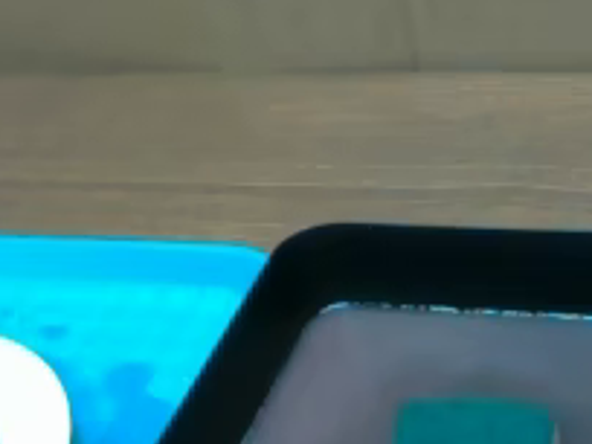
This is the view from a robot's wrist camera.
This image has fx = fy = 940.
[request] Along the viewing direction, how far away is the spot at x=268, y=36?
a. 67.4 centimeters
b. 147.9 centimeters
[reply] a.
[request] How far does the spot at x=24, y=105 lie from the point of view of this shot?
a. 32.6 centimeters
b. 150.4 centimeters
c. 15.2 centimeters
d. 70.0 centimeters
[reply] d.
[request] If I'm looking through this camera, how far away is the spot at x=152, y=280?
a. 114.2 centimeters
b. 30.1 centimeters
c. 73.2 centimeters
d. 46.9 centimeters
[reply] d.
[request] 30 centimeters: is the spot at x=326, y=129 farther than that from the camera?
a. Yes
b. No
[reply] a.
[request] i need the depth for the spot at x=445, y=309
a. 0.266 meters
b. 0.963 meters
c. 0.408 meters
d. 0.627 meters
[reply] c.
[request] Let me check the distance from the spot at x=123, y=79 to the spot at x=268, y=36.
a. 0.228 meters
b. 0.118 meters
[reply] b.
